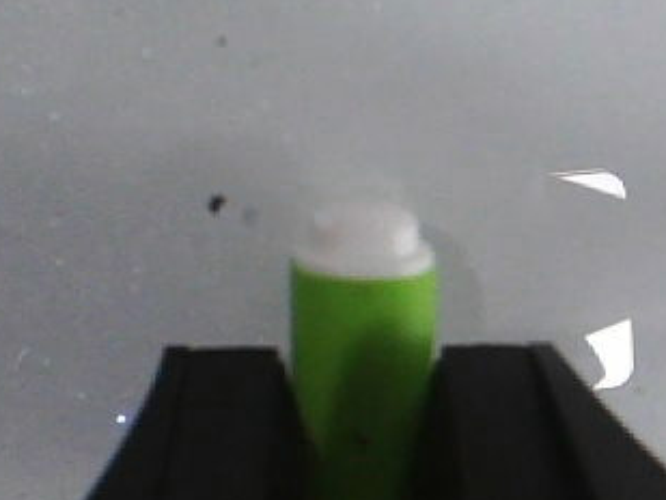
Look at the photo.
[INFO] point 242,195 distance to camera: 125mm
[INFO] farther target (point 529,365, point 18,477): point 18,477
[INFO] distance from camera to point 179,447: 97mm
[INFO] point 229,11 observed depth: 118mm
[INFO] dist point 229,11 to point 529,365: 51mm
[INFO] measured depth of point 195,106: 122mm
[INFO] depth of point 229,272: 128mm
